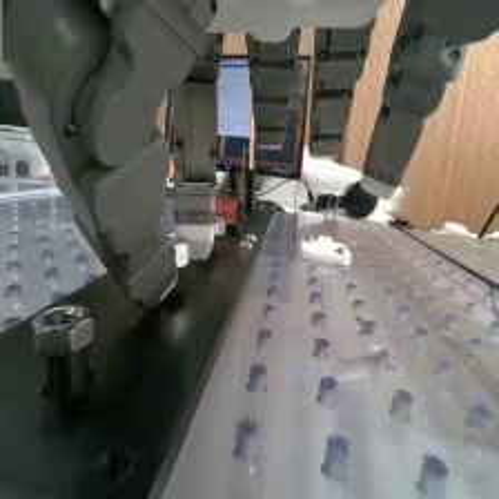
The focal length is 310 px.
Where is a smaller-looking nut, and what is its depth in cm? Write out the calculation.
Location: (65, 330)
Endpoints: (62, 306), (62, 355)
Size in the image = 355 − 306 = 49 px
Real size ≈ 1.2 cm
Distance = focal length × real size ÷ size in the image = 310 × 1.2 ÷ 49 = 7.6 cm
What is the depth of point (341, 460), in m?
0.075
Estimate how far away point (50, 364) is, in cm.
7.6
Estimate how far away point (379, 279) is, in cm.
20.7
